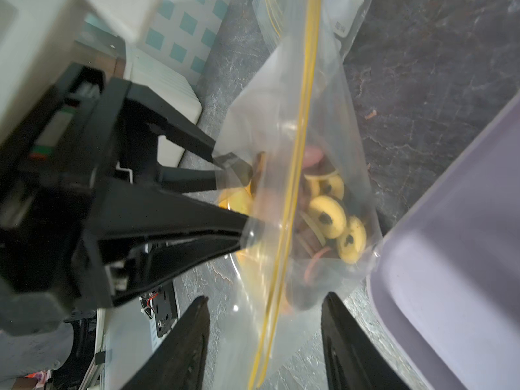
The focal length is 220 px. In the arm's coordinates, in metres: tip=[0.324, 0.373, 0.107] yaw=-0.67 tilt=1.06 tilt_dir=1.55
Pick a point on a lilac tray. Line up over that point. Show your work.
Lilac tray: at (474, 280)
Spot straight below the gripper: (359, 294)
Gap right in the picture: about 0.063 m
Gap up in the picture: about 0.012 m
Picture right, in the arm's axes = (cos(yaw), sin(yaw)) = (cos(-0.67), sin(-0.67)) = (0.784, -0.621)
Picture up, in the arm's axes = (-sin(yaw), cos(yaw)) = (0.621, 0.784)
Move = gap right * picture right + gap up * picture up = 0.063 * (0.784, -0.621) + 0.012 * (0.621, 0.784) = (0.057, -0.030) m
Target = tip + move = (0.324, 0.373) + (0.057, -0.030) = (0.381, 0.343) m
Length of the move = sqrt(0.057^2 + (-0.030)^2) = 0.064 m
Lined up to begin with (within 0.02 m)? 0.064 >= 0.02, so no
